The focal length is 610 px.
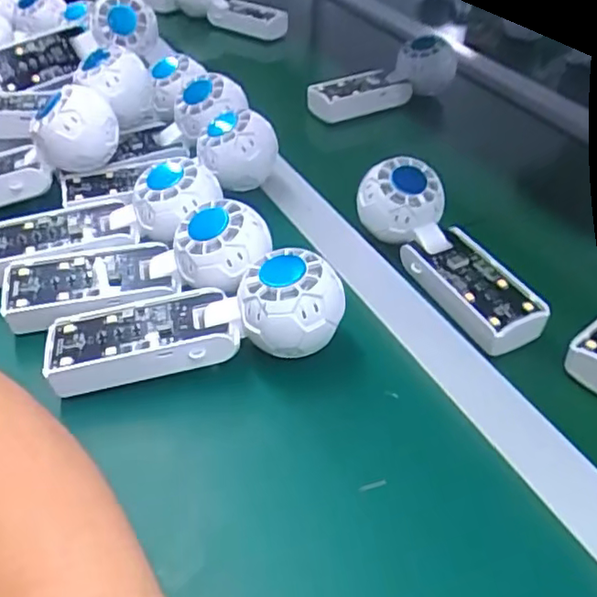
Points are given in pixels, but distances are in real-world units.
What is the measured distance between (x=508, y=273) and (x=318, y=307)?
15.8 cm

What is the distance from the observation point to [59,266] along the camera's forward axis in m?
0.40

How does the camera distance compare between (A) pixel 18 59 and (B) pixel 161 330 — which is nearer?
(B) pixel 161 330

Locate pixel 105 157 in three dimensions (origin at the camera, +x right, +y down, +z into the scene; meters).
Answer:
(-0.150, -0.110, 0.480)

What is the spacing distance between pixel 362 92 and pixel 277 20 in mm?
251

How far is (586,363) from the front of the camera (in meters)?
0.37

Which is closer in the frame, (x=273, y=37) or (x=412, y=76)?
(x=412, y=76)

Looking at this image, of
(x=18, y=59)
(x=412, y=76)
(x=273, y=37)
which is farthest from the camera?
(x=273, y=37)

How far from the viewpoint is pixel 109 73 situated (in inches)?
19.26

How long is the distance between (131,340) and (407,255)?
0.21 metres

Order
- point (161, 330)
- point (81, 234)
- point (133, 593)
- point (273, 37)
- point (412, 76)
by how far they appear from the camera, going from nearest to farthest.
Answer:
point (133, 593) < point (161, 330) < point (81, 234) < point (412, 76) < point (273, 37)

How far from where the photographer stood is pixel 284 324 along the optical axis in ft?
1.12

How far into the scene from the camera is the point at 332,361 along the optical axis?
0.37m

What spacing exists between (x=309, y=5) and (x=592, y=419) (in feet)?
4.37

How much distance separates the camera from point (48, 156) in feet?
1.52

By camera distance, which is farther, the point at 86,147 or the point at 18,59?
the point at 18,59

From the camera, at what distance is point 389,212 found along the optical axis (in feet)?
1.46

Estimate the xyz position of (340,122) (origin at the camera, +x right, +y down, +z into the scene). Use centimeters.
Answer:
(4.5, -18.9, 65.8)

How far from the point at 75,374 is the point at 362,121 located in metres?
0.45

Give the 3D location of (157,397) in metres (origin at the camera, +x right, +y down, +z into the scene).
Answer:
(-0.084, 0.059, 0.366)

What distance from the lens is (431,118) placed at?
74.8 cm

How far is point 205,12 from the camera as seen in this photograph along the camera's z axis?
0.85 metres

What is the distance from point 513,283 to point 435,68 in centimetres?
34.3
